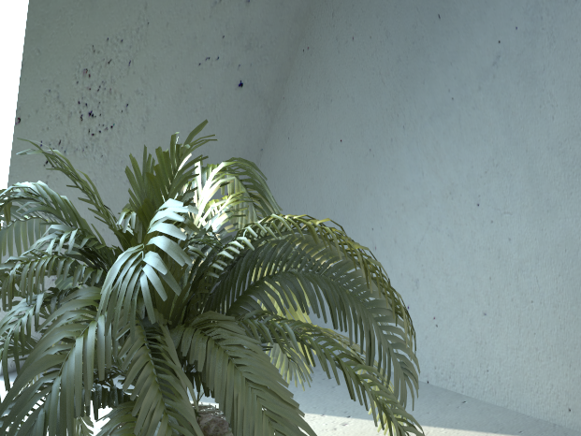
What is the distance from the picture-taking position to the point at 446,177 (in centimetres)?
231

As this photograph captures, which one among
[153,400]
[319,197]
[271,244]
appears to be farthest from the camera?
[319,197]

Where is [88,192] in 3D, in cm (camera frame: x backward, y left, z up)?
(-161, 39, 5)

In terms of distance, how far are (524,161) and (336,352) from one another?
1.07m

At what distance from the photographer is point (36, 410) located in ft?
4.14

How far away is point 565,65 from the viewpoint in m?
1.95

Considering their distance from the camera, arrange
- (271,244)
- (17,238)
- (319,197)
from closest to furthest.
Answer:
(271,244), (17,238), (319,197)

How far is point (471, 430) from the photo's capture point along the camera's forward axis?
2.18m

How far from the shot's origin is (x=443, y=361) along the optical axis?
246 cm

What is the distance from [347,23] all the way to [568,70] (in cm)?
79

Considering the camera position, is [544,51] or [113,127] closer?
[544,51]

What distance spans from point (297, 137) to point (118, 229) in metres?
1.25

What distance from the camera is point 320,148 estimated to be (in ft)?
8.96

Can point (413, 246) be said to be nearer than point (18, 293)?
No

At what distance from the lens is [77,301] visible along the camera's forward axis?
138 cm

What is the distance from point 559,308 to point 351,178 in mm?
808

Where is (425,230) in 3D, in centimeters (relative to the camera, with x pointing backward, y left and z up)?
(-242, -39, -4)

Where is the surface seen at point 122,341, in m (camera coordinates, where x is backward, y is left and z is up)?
(-1.35, 0.27, -0.20)

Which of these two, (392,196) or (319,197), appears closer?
(392,196)

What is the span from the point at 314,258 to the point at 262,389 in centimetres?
35

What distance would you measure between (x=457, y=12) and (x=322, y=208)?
859 millimetres

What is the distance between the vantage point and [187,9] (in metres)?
2.36

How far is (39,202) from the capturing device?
160 centimetres
